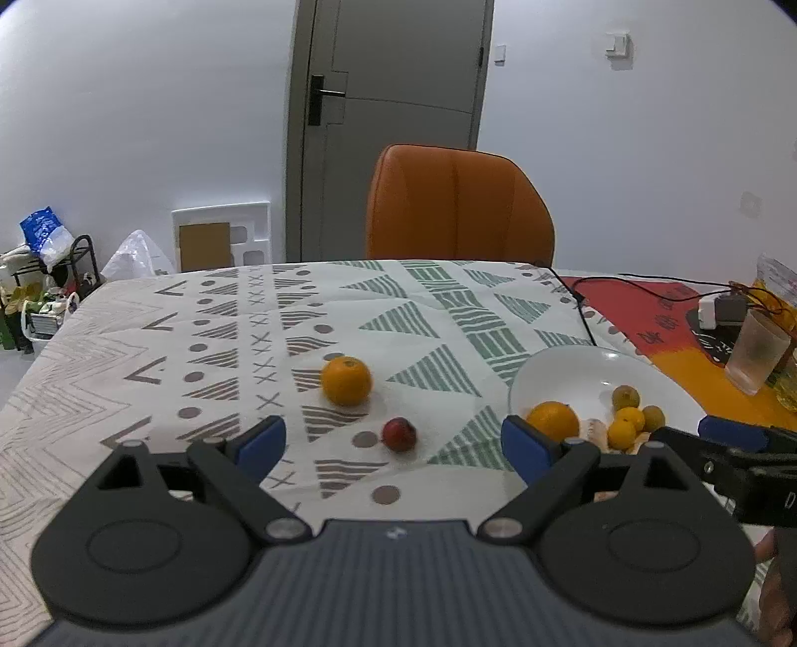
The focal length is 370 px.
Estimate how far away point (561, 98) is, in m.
1.01
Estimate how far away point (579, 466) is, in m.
0.08
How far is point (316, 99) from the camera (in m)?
1.32
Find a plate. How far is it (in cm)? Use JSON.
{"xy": [577, 376], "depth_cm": 30.1}
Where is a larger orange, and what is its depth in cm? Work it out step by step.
Position in the image: (347, 376)
Opposite edges: (321, 380), (371, 380)
Span in the image = 371 - 321 = 50 px
Actual span ≈ 3.8 cm
Distance from the camera = focal length × actual span / span in the image = 370 × 3.8 / 50 = 28.1 cm
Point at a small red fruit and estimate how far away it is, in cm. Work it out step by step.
Position in the image: (399, 436)
Opposite edges: (386, 422), (412, 448)
Span in the image = √((412 - 386)² + (448 - 422)²) = 37 px
Actual span ≈ 2.5 cm
Distance from the camera = focal length × actual span / span in the image = 370 × 2.5 / 37 = 25.0 cm
